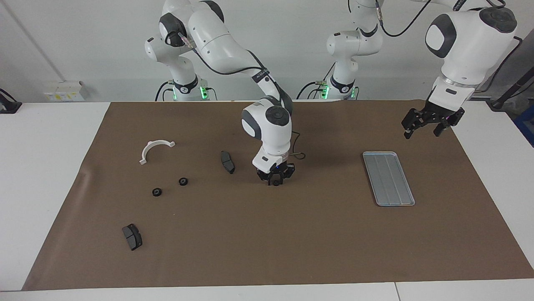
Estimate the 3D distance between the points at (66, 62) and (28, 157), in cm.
101.5
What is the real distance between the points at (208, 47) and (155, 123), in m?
0.55
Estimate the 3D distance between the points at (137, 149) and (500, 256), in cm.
137.2
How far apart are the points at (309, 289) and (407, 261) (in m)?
0.34
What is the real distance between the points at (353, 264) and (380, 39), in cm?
92.5
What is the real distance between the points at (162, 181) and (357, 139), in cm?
82.1
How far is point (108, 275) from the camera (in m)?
0.79
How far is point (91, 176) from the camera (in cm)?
98.0
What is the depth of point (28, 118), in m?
1.15
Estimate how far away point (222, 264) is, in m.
0.81
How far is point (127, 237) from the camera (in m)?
0.85
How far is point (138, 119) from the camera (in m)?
1.16
